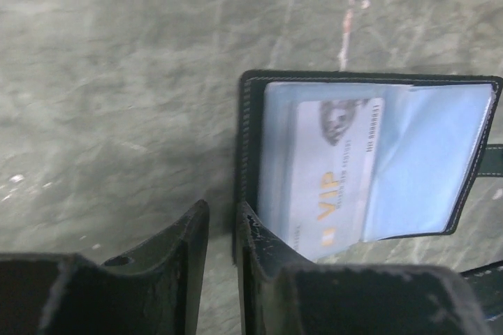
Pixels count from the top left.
Q1. For the shortest reach from an image edge to the card holder at (x=407, y=183), should the arm enter from the right or left edge?
A1. right

Q2. If this photo were placed immediately to the right of another photo, would the white credit card at (x=337, y=123) be closer to the join than to this photo's outer edge?
A2. no

